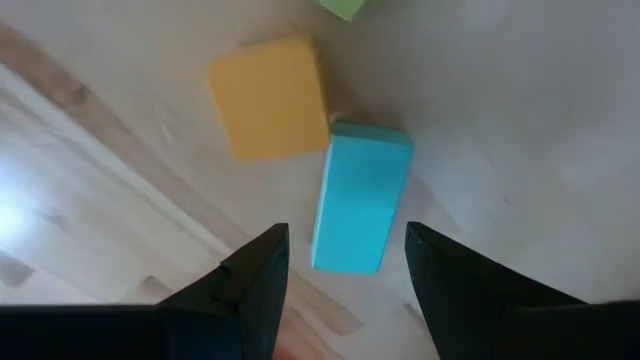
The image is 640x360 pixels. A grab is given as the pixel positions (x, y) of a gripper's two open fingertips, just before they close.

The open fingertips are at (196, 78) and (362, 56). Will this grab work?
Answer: Yes

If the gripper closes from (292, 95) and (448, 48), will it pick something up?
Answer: No

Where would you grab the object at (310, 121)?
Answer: [[208, 102], [359, 75]]

